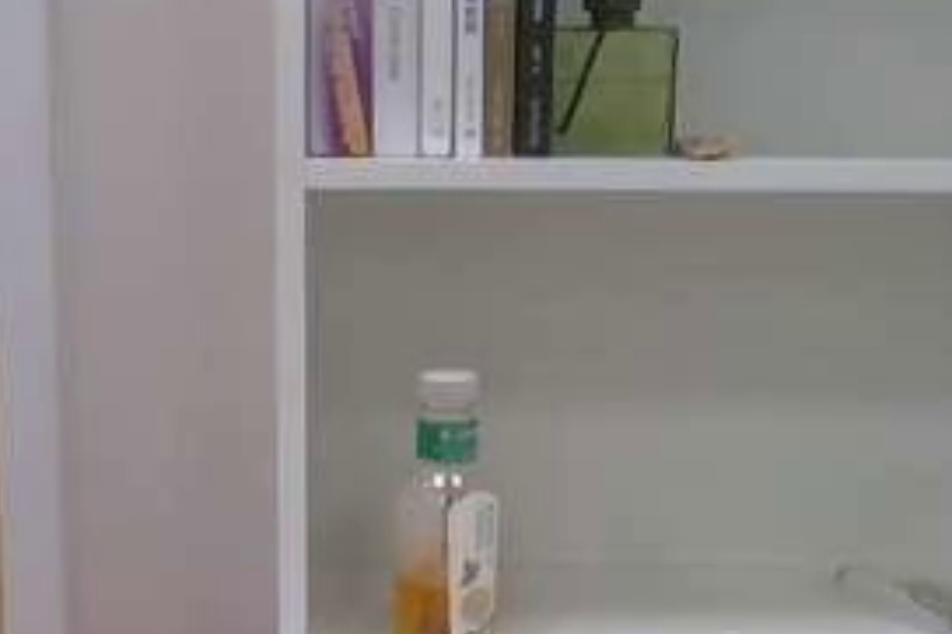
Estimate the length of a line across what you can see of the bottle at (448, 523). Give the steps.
Physical span ≈ 6.7 cm
Opposite edges: (397, 522), (498, 525)
Apparent span = sqrt((498 - 397)^2 + (525 - 522)^2) = 101 px
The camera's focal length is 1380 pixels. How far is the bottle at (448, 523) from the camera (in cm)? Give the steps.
Distance from the camera = focal length * physical span / apparent span = 1380 * 6.7 / 101 = 91.5 cm
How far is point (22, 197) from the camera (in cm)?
110.4
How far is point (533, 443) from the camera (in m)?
1.14
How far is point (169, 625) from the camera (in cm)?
117.5
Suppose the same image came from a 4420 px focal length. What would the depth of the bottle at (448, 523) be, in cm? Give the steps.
Distance from the camera = focal length * physical span / apparent span = 4420 * 6.7 / 101 = 293.2 cm
